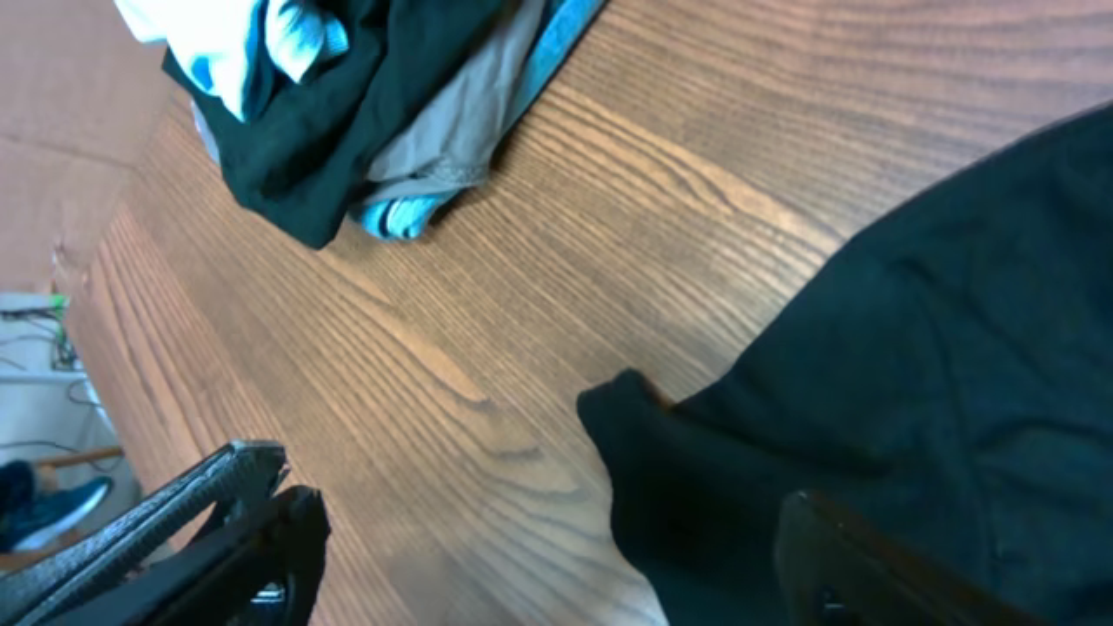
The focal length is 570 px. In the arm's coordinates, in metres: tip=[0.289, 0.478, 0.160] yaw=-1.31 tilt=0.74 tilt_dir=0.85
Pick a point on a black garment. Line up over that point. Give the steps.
Black garment: pixel (913, 400)
Spot straight below the gripper: (729, 451)
Gap right in the picture ≈ 0.069 m
Gap up in the picture ≈ 0.021 m
Picture right, in the arm's axes = (cos(yaw), sin(yaw)) = (cos(-1.31), sin(-1.31)) = (0.258, -0.966)
Picture up, in the arm's axes = (-sin(yaw), cos(yaw)) = (0.966, 0.258)
Move = gap right · picture right + gap up · picture up = 0.069 · (0.258, -0.966) + 0.021 · (0.966, 0.258) = (0.038, -0.061) m
New position = tip + move = (0.289, 0.478) + (0.038, -0.061) = (0.327, 0.417) m
Length of the move = √(0.038² + (-0.061)²) = 0.072 m
Already lined up (within 0.02 m)? 0.072 ≥ 0.02, so no
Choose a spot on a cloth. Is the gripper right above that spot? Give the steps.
Cloth: pixel (233, 40)
Spot straight below the gripper: (729, 451)
Gap right in the picture ≈ -0.188 m
Gap up in the picture ≈ 0.181 m
Picture right, in the arm's axes = (cos(yaw), sin(yaw)) = (cos(-1.31), sin(-1.31)) = (0.258, -0.966)
Picture up, in the arm's axes = (-sin(yaw), cos(yaw)) = (0.966, 0.258)
Move = gap right · picture right + gap up · picture up = -0.188 · (0.258, -0.966) + 0.181 · (0.966, 0.258) = (0.126, 0.228) m
New position = tip + move = (0.289, 0.478) + (0.126, 0.228) = (0.415, 0.706) m
Length of the move = √(0.126² + 0.228²) = 0.260 m
Lined up (within 0.02 m)? 0.260 ≥ 0.02, so no
